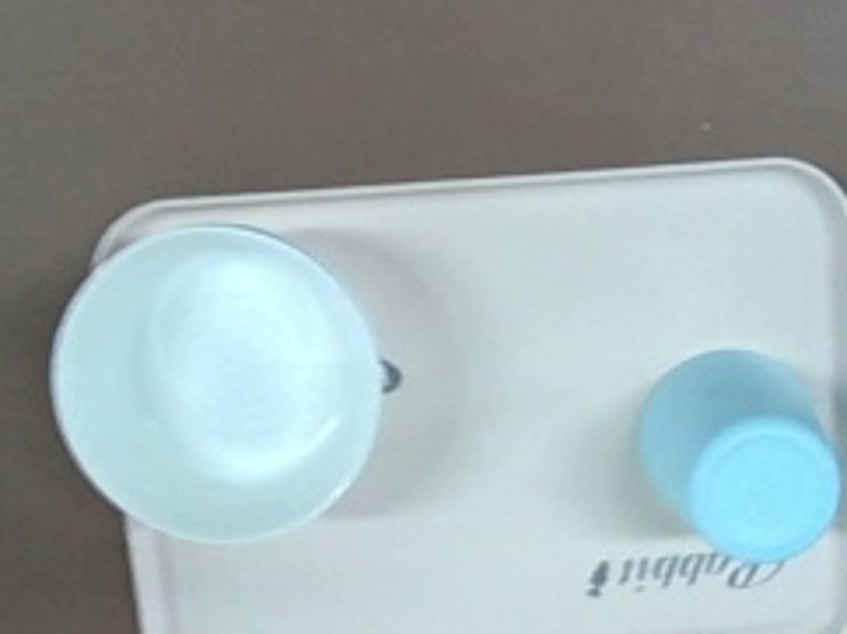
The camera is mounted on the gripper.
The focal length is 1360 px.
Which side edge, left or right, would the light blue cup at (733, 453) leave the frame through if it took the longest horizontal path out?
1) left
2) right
1

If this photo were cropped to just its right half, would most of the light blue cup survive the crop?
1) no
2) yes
2

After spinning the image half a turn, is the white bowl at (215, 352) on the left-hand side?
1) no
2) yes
1

